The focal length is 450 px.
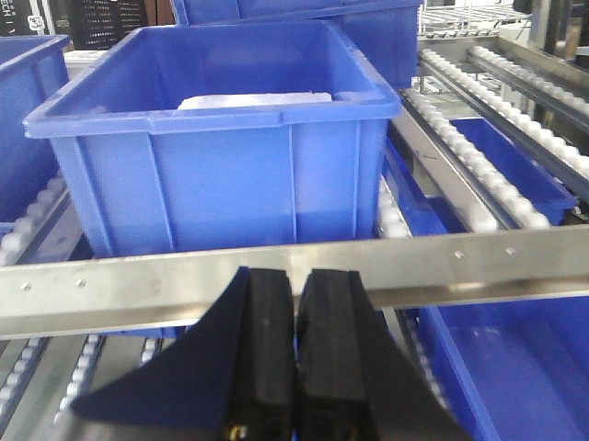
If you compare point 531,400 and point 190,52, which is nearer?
point 190,52

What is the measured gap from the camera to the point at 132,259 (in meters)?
0.476

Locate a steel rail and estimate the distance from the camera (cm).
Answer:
(442, 265), 49.4 cm

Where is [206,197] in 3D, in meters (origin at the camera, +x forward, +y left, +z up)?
(0.464, 0.081, 0.002)

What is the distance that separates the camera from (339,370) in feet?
0.271

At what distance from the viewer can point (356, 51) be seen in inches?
23.14

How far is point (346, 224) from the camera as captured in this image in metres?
0.495

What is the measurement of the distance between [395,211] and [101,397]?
536mm

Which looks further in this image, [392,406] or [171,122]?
[171,122]

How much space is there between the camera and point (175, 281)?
1.608ft

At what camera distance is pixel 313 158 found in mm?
447

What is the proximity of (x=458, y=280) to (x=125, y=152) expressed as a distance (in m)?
0.372

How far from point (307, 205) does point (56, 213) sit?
340 millimetres

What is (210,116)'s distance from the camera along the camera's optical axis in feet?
1.318

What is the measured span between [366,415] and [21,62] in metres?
0.732

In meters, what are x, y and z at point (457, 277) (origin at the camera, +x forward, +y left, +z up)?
(0.500, -0.187, -0.084)

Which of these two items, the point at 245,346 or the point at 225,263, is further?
the point at 225,263

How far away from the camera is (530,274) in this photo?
19.73 inches

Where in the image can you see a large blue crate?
(221, 175)
